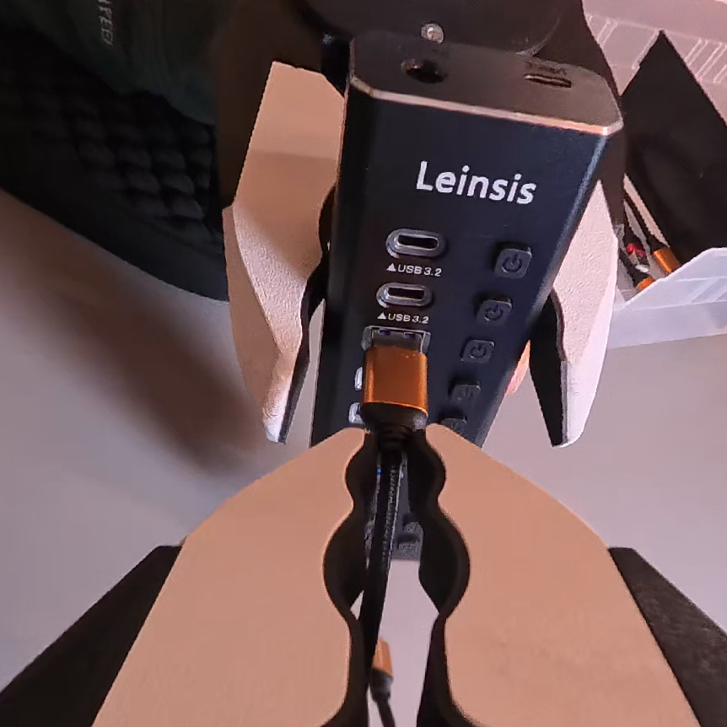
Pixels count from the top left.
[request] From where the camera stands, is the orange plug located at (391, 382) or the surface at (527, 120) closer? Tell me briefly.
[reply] The surface at (527, 120), it seems.
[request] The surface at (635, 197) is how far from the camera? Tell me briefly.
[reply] About 51.4 centimeters.
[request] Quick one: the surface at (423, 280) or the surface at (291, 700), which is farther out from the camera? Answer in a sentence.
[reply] That would be the surface at (423, 280).
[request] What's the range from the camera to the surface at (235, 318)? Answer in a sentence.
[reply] Its depth is about 16.9 centimeters.
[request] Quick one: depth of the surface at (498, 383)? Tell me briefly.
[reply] Roughly 17.0 centimeters from the viewpoint.
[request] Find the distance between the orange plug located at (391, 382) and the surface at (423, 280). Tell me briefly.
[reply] Roughly 2.3 centimeters in a straight line.
